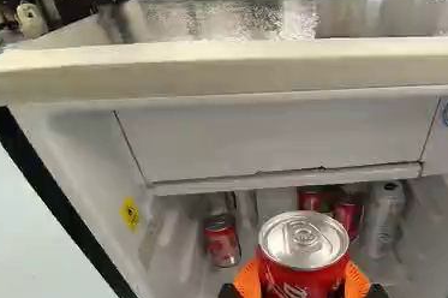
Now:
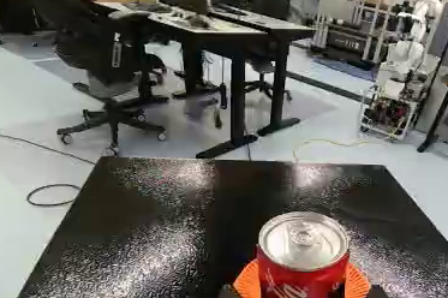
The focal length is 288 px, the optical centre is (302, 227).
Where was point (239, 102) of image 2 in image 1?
hidden
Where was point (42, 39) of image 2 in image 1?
hidden
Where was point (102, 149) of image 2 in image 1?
hidden
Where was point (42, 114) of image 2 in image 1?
hidden
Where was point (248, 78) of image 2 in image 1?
hidden
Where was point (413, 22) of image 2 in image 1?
out of view
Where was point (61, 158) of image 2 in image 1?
hidden
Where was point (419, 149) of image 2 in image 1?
out of view
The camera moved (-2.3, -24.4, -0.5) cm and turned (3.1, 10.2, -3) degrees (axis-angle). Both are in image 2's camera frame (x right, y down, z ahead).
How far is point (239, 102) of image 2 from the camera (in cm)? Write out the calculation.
In image 1: hidden, so can't triangulate
Estimated depth ≈ 199.9 cm
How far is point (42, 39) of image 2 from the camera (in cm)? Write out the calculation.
In image 1: hidden, so can't triangulate
Estimated depth ≈ 354.9 cm
